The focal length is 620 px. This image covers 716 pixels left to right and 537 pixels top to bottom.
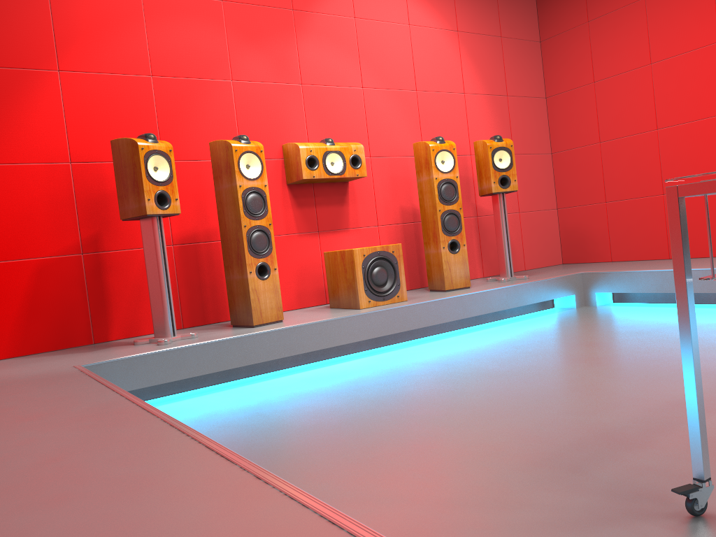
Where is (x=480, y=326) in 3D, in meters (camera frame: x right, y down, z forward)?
(0.81, 0.39, 4.11)

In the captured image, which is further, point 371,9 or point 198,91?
point 371,9

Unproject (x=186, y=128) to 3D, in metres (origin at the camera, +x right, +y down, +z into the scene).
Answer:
(-1.04, -0.85, 3.74)

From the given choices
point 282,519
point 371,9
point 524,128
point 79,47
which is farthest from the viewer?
point 524,128

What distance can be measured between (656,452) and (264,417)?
55.1 inches

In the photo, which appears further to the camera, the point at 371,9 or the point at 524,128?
the point at 524,128

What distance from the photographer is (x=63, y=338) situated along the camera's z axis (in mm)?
3336

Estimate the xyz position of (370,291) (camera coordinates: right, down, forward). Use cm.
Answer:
(8, 14, 370)

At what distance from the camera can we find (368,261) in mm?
3700

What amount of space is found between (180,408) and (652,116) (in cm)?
407

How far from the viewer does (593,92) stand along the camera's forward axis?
5.16 metres

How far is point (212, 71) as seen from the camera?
12.6 feet

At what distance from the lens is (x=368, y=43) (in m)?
4.50

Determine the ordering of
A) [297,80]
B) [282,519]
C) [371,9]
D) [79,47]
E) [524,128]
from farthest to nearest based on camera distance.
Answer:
[524,128]
[371,9]
[297,80]
[79,47]
[282,519]

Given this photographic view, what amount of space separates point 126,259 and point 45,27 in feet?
4.29

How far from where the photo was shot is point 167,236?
366cm

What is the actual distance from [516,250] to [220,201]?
9.23 ft

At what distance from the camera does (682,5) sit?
4487 mm

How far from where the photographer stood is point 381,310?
3.52 meters

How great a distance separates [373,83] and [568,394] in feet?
9.71

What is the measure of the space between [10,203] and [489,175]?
3.03 meters

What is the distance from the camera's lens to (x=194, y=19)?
379cm
